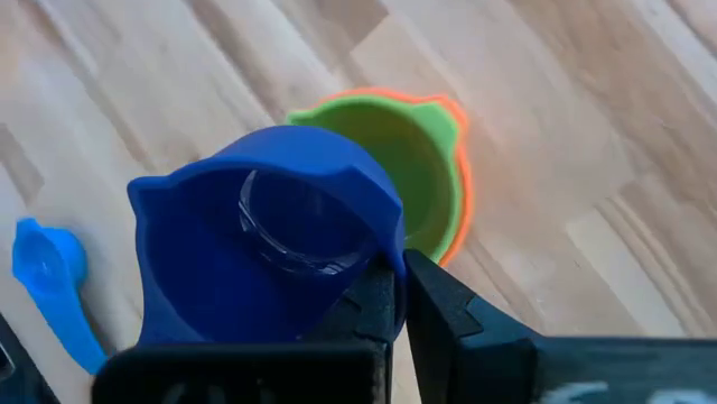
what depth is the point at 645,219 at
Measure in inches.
The depth is 7in.
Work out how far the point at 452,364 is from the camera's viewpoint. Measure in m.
I'd say 0.06m.
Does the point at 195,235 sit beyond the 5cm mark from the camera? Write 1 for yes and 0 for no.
1
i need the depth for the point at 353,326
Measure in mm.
Looks like 62mm.
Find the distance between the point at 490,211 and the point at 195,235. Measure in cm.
About 14cm, straight-line.
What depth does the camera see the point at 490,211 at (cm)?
Depth: 19cm.
